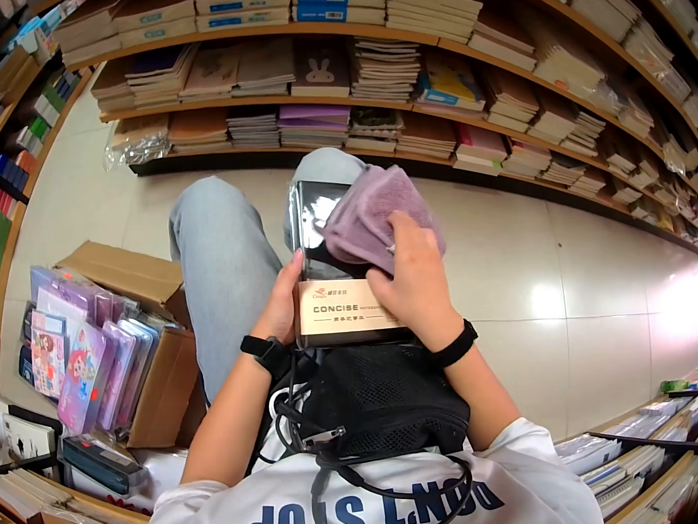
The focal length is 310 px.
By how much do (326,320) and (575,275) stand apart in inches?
47.42

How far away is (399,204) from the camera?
39.8 cm

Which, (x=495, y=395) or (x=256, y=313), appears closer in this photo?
(x=495, y=395)

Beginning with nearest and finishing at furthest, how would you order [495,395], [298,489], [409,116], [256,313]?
[298,489] → [495,395] → [256,313] → [409,116]

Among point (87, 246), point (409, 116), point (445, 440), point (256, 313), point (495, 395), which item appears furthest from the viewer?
point (409, 116)

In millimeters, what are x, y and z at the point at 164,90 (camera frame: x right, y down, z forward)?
(-450, -449, 606)

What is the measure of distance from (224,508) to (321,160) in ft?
1.507

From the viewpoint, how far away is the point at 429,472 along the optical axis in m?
0.217

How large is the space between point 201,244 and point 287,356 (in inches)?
7.38

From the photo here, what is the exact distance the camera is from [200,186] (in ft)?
1.373

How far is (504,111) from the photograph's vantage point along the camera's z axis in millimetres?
733

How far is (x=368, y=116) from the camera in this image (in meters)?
0.841

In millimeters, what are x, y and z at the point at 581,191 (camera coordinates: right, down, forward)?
(1030, -330, 1070)

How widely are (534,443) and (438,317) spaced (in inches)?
8.14

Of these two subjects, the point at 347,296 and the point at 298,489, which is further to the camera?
the point at 347,296

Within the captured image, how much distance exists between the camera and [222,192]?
0.419 m

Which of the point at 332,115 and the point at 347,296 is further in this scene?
the point at 332,115

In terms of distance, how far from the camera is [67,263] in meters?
0.542

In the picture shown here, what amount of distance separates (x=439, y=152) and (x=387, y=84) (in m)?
0.318

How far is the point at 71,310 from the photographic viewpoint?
16.86 inches

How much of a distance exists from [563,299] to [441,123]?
2.603 feet

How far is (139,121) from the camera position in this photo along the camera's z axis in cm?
72.5

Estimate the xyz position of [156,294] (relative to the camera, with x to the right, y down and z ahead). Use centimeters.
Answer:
(-40.3, 6.2, 56.7)
